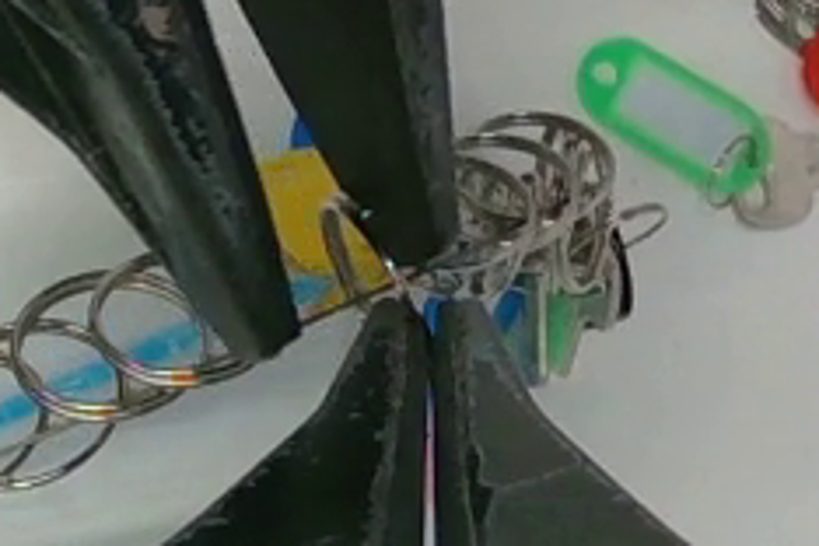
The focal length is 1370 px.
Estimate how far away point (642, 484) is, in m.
0.295
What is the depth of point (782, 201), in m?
0.313
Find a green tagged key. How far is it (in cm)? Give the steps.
Location: (642, 96)
Opposite edges: (584, 58), (764, 173)
Size in the image = √((764 − 584)² + (173 − 58)²) = 214 px
Physical size ≈ 4.9 cm
Depth = focal length × physical size ÷ size in the image = 1370 × 4.9 ÷ 214 = 31.4 cm
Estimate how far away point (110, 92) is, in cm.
11.1
